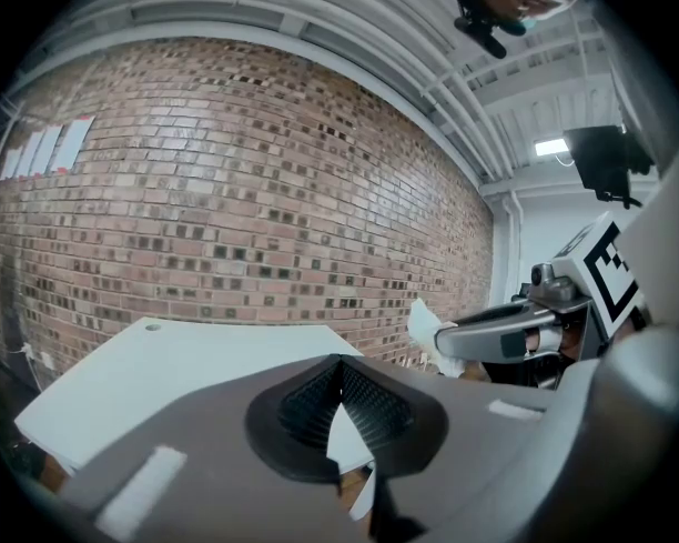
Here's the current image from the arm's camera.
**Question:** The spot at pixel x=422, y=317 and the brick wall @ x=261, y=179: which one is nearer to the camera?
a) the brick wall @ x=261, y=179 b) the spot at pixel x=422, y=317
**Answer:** b) the spot at pixel x=422, y=317

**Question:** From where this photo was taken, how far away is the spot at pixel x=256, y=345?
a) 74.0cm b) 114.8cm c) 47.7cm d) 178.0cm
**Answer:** c) 47.7cm

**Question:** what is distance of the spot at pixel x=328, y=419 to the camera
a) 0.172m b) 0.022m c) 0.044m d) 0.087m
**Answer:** d) 0.087m

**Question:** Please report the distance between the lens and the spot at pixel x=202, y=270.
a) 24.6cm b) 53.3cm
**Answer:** b) 53.3cm

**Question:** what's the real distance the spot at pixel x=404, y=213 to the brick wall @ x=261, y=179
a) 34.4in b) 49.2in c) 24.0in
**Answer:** a) 34.4in

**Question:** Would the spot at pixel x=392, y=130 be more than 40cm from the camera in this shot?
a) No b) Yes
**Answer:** b) Yes

